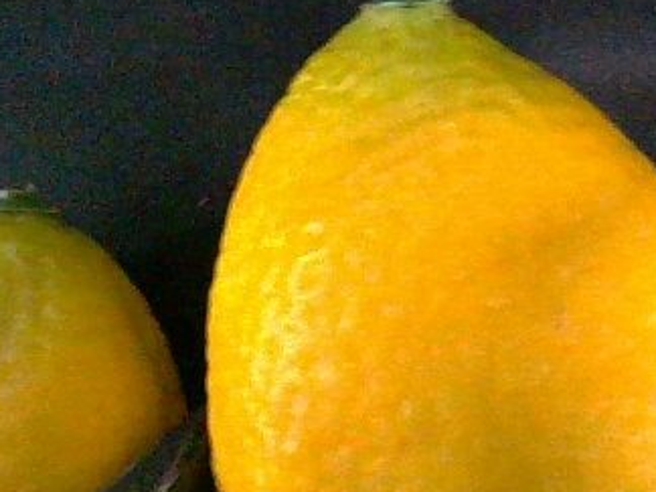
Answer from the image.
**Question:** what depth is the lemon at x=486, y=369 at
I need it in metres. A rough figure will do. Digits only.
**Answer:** 0.07

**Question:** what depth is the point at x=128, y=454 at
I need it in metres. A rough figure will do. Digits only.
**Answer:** 0.10

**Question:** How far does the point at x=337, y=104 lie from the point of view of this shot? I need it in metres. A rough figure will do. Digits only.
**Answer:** 0.08

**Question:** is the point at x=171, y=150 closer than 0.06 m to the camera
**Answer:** nope

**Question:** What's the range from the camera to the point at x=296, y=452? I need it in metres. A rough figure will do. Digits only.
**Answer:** 0.07

